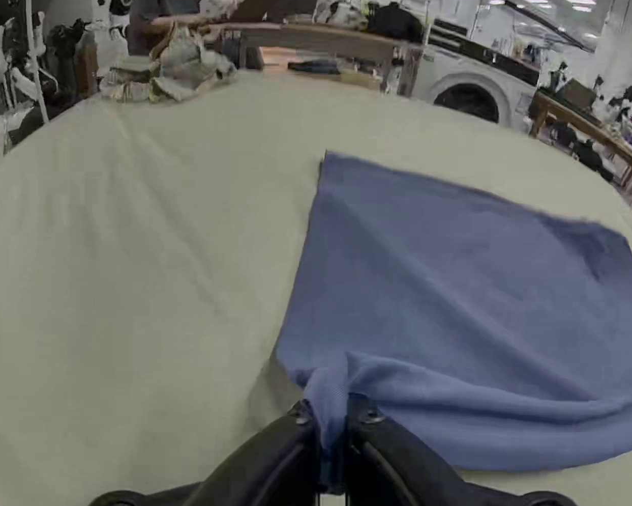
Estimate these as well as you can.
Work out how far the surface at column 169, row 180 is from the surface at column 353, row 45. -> 117.0 centimetres
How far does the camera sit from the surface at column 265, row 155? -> 40.5 centimetres
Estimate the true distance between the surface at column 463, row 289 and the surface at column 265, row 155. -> 31.8 centimetres
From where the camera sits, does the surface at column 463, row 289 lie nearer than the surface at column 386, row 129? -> Yes
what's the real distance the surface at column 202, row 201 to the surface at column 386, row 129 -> 41.5 centimetres
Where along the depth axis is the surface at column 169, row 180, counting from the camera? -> 34.1 centimetres
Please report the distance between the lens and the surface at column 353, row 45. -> 108.3 centimetres
